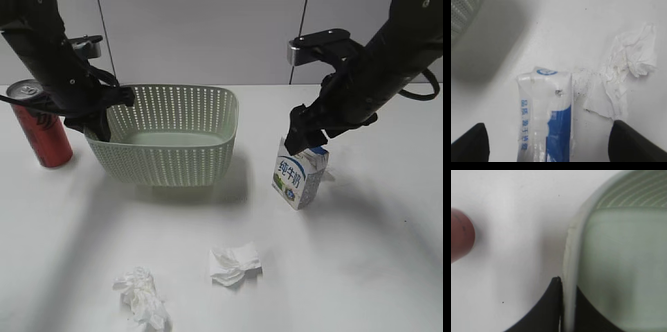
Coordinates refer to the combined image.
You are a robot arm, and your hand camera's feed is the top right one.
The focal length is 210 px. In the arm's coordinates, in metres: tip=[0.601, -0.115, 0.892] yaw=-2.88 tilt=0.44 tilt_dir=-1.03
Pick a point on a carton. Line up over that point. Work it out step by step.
Carton: pixel (544, 138)
Going straight down, the gripper lands at: (551, 137)
Gap right in the image ≈ -0.003 m
Gap up in the image ≈ 0.000 m
Image right, in the arm's axes = (cos(yaw), sin(yaw)) = (cos(-2.88), sin(-2.88)) = (-0.966, -0.259)
Image up, in the arm's axes = (-sin(yaw), cos(yaw)) = (0.259, -0.966)
Move = gap right × image right + gap up × image up = -0.003 × (-0.966, -0.259) + 0.000 × (0.259, -0.966) = (0.003, 0.001) m
Target = tip + move = (0.601, -0.115) + (0.003, 0.001) = (0.604, -0.114) m
Length of the move = √(0.003² + 0.001²) = 0.003 m
Already lined up (within 0.02 m)? 0.003 < 0.02, so yes
